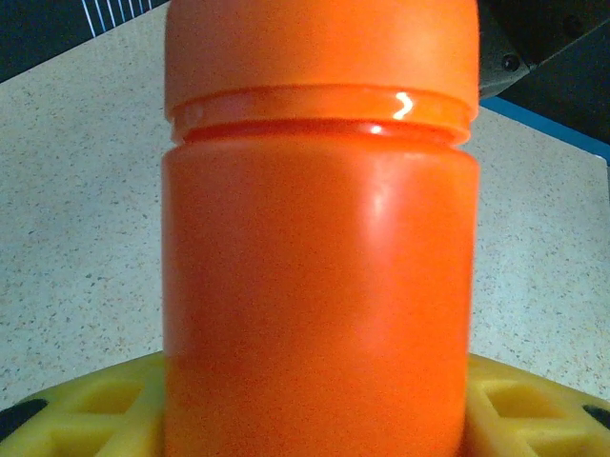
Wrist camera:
1. Would you say the surface at [44, 228] or the surface at [585, 180] is farther from the camera?
The surface at [585, 180].
2. At what distance from the camera does the surface at [371, 438] appear?
1.9 inches.
3. Tell me how far into the scene the surface at [578, 193] sits, measured from the camera.
18.6 inches.
4. Now find how far the surface at [371, 438] is from the surface at [481, 254].
15.0 inches.
